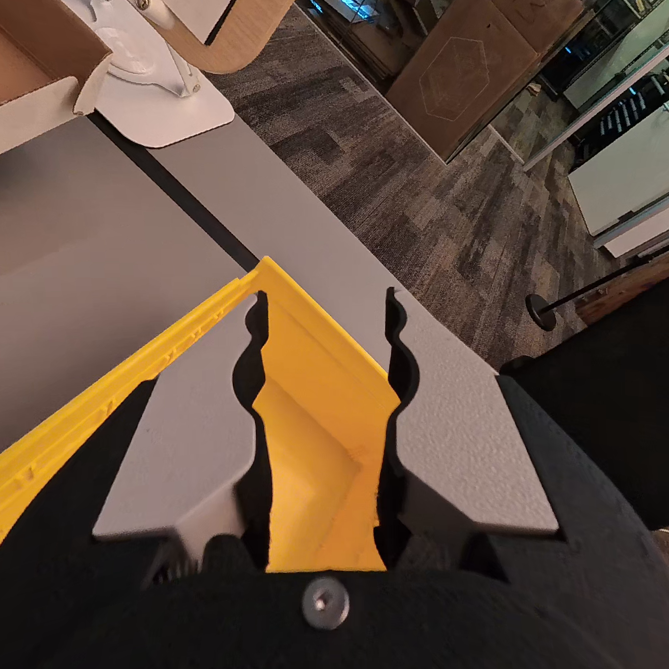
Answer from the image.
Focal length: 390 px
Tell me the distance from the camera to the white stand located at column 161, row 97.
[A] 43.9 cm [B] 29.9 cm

[A] 43.9 cm

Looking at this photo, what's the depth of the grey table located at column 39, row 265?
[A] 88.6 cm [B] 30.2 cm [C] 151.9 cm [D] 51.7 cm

[B] 30.2 cm

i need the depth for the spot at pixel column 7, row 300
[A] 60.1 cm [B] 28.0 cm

[B] 28.0 cm

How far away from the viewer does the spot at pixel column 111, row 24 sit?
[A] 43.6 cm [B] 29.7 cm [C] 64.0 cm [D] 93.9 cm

[A] 43.6 cm

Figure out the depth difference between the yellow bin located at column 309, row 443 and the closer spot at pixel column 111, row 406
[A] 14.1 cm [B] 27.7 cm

[A] 14.1 cm

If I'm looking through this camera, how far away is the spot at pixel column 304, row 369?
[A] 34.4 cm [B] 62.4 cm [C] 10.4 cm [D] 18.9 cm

[A] 34.4 cm

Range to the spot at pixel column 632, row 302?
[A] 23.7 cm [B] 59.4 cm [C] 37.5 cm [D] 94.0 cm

[B] 59.4 cm

